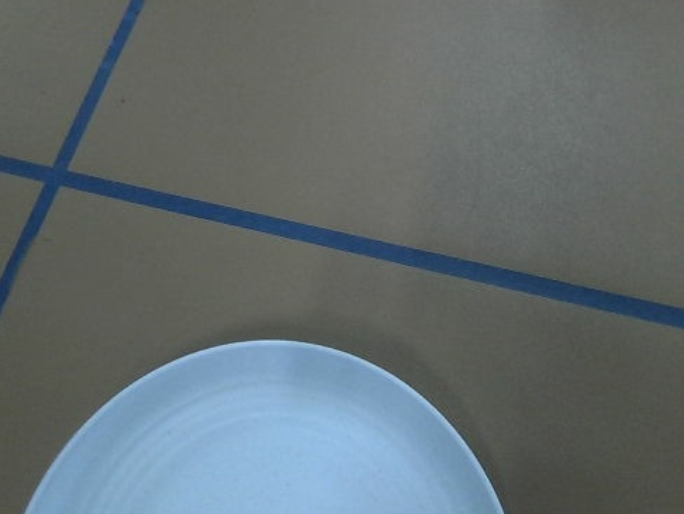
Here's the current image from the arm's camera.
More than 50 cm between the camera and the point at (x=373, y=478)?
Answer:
no
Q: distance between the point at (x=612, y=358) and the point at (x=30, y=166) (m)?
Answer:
Around 0.347 m.
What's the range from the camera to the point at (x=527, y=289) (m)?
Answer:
Close to 0.335 m.
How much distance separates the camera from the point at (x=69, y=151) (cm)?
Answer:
I'd say 39.7 cm.
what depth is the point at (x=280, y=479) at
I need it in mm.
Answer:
Estimated at 319 mm.
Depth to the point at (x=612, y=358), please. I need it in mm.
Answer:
It's about 319 mm away.
